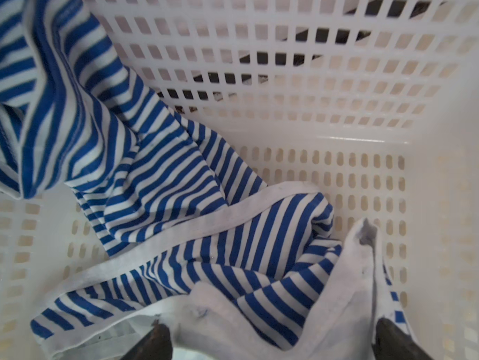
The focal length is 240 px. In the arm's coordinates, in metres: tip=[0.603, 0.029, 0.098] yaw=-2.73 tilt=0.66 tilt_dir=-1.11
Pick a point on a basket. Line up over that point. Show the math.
Basket: pixel (327, 72)
Spot straight below the gripper: (271, 319)
Offset right in the image ≈ 0.033 m
Offset up in the image ≈ 0.128 m
Image right, in the arm's axes = (cos(yaw), sin(yaw)) = (cos(-2.73), sin(-2.73)) = (-0.916, -0.400)
Image up, in the arm's axes = (-sin(yaw), cos(yaw)) = (0.400, -0.916)
Move = offset right × image right + offset up × image up = 0.033 × (-0.916, -0.400) + 0.128 × (0.400, -0.916) = (0.021, -0.130) m
Target = tip + move = (0.603, 0.029) + (0.021, -0.130) = (0.624, -0.101) m
Length of the move = √(0.021² + (-0.130)²) = 0.132 m
Lined up before moving (within 0.02 m)? 0.132 ≥ 0.02, so no
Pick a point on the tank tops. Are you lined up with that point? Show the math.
Tank tops: pixel (171, 174)
Spot straight below the gripper: (271, 319)
Offset right in the image ≈ -0.072 m
Offset up in the image ≈ 0.080 m
Image right, in the arm's axes = (cos(yaw), sin(yaw)) = (cos(-2.73), sin(-2.73)) = (-0.916, -0.400)
Image up, in the arm's axes = (-sin(yaw), cos(yaw)) = (0.400, -0.916)
Move = offset right × image right + offset up × image up = -0.072 × (-0.916, -0.400) + 0.080 × (0.400, -0.916) = (0.098, -0.044) m
Target = tip + move = (0.603, 0.029) + (0.098, -0.044) = (0.701, -0.015) m
Length of the move = √(0.098² + (-0.044)²) = 0.107 m
Lined up (within 0.02 m)? 0.107 ≥ 0.02, so no
